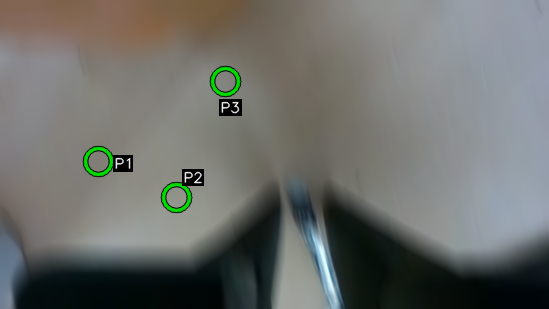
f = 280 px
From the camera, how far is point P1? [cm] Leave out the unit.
10
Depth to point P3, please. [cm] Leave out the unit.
9
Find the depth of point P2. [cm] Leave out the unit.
10
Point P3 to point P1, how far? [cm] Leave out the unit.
6
